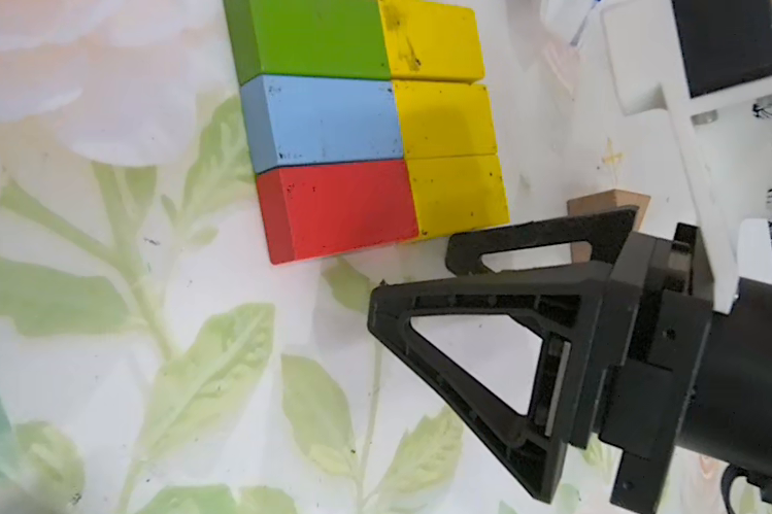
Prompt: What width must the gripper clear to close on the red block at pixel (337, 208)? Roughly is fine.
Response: 3cm

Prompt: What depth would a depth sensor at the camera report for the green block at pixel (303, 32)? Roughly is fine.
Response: 24cm

